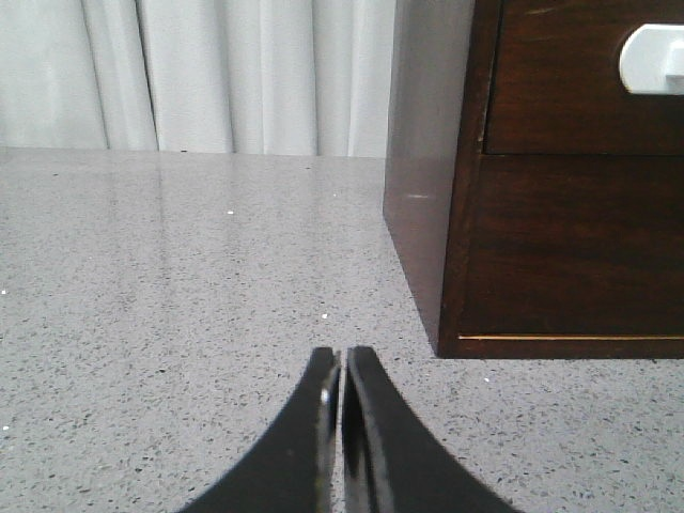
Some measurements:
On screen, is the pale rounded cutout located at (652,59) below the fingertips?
No.
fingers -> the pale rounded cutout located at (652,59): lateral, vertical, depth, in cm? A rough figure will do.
Right by 14 cm, up by 6 cm, forward by 15 cm.
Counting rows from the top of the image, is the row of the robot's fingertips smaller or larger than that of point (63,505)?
Smaller.
